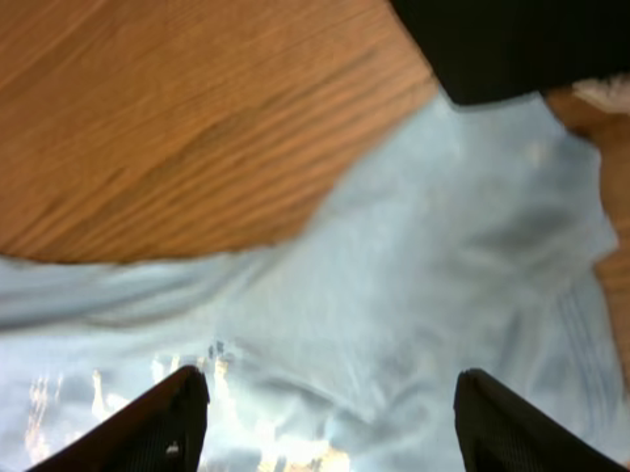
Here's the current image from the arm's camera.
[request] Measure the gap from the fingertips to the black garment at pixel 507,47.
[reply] 10.0 cm
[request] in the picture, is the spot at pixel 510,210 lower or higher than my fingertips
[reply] higher
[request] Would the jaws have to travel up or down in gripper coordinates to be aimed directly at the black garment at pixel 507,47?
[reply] up
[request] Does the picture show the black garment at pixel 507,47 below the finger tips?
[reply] no
